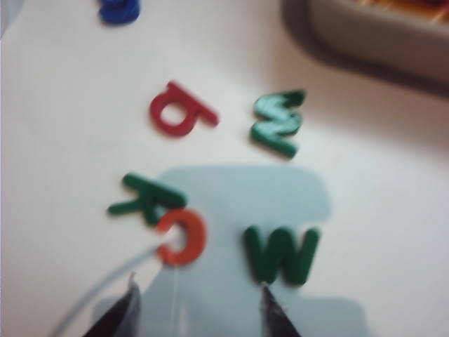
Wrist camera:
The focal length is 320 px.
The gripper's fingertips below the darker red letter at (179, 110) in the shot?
Yes.

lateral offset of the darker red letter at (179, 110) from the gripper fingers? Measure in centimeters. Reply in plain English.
Centering the tool tip on the darker red letter at (179, 110) calls for a sideways translation of 1.8 cm to the left.

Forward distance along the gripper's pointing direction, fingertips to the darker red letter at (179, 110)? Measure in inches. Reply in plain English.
In the pointing direction, the distance still to close between the jaws and the darker red letter at (179, 110) is 3.5 in.

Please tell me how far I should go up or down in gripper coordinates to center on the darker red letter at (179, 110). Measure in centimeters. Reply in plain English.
The up/down offset of the darker red letter at (179, 110) from the tool axis, in the gripper's own frame, is 2.2 cm up.

